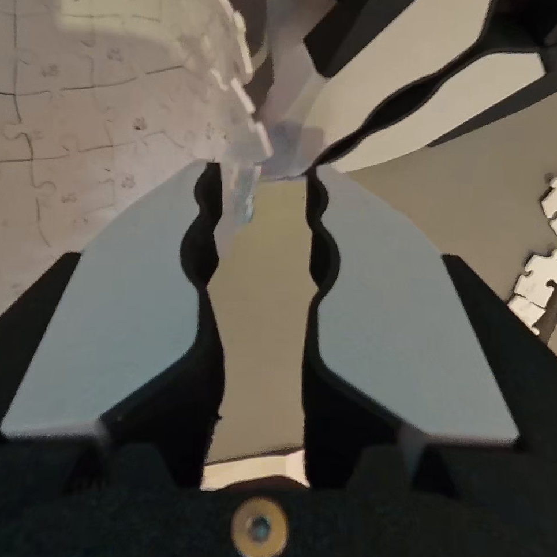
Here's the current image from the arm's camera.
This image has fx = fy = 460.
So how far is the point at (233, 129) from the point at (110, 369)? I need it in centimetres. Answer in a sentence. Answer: The point at (233, 129) and the point at (110, 369) are 8.6 centimetres apart.
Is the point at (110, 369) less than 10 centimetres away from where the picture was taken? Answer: yes
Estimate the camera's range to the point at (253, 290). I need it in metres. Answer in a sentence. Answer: The camera sees the point at (253, 290) at a depth of 0.233 metres.
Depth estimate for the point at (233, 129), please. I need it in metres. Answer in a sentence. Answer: The range from the camera to the point at (233, 129) is 0.134 metres.
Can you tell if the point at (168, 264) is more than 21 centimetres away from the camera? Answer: no
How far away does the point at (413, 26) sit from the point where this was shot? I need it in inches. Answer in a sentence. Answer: The z-distance from the camera to the point at (413, 26) is 3.9 inches.
